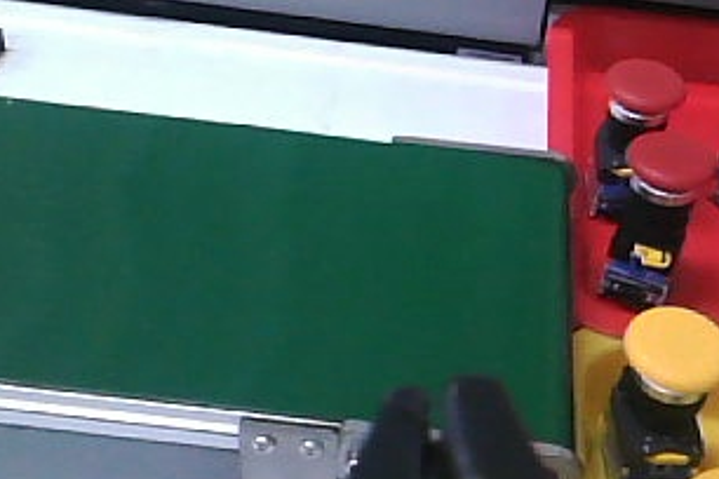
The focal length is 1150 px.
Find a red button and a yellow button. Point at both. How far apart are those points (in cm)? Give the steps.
Red button: at (644, 85), depth ≈ 53.0 cm
Yellow button: at (677, 348), depth ≈ 40.7 cm
Offset in the image plane ≈ 10.1 cm
Depth offset = 53.0 − 40.7 = 12.3 cm
Total distance = √(offset in the image plane² + depth offset²) = √(10.1² + 12.3²) = 15.9 cm
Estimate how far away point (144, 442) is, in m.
0.401
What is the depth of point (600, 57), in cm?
66.1
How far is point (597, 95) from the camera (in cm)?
64.6
